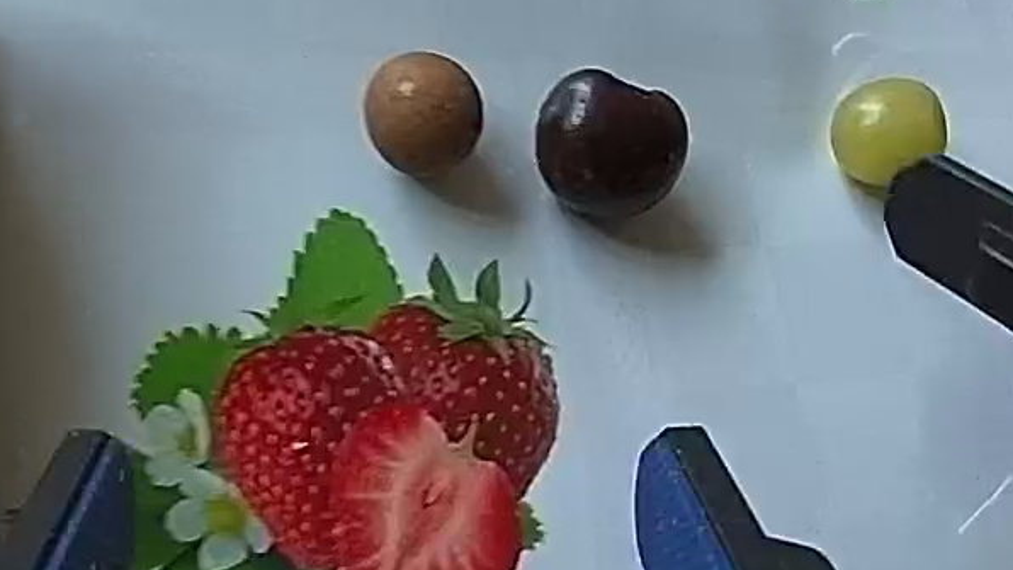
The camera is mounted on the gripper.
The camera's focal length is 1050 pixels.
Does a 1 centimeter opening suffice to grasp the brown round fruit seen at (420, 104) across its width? No
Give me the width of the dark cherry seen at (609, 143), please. Approximately 2.8 centimeters
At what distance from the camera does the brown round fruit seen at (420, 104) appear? Approximately 18.4 centimeters
